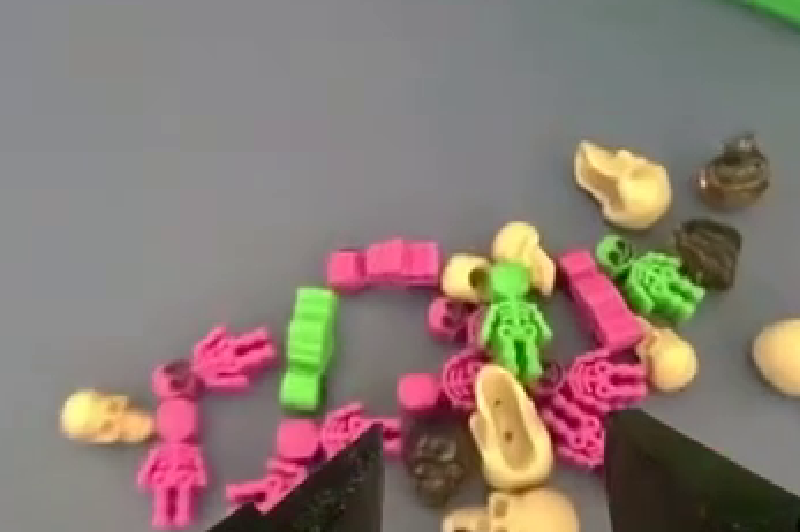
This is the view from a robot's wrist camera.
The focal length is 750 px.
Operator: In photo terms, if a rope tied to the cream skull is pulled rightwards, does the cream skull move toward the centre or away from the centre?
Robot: away from the centre
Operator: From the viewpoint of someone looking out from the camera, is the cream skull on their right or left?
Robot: right
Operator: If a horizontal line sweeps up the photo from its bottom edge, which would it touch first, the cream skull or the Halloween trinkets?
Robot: the cream skull
